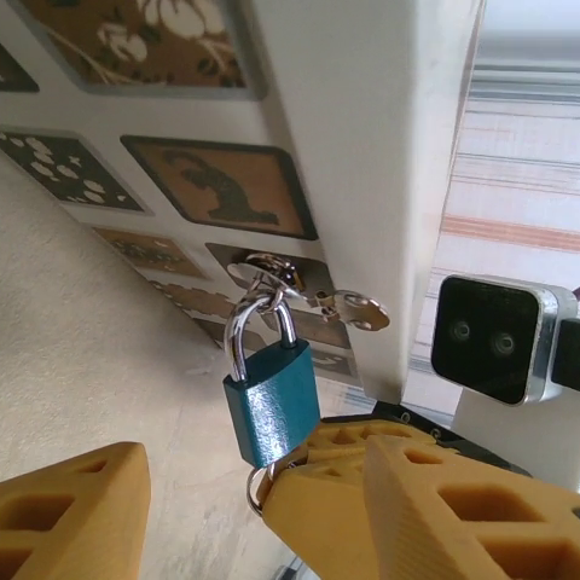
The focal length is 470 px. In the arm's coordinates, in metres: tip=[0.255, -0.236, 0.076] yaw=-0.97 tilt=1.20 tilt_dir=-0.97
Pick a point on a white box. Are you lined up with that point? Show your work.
White box: pixel (373, 145)
Spot straight below the gripper: (18, 387)
Error right in the picture ≈ -0.005 m, ignoring height (the point only appears right of the landing spot because of the viewpoint)
Error up in the picture ≈ 0.063 m
Picture right, in the arm's axes = (cos(yaw), sin(yaw)) = (cos(-0.97), sin(-0.97)) = (0.565, -0.825)
Picture up, in the arm's axes = (-sin(yaw), cos(yaw)) = (0.825, 0.565)
Move = error right × picture right + error up × picture up = -0.005 × (0.565, -0.825) + 0.063 × (0.825, 0.565) = (0.049, 0.040) m
New position = tip + move = (0.255, -0.236) + (0.049, 0.040) = (0.304, -0.196) m
Length of the move = √(0.049² + 0.040²) = 0.063 m
Lined up (within 0.02 m)? 0.063 ≥ 0.02, so no
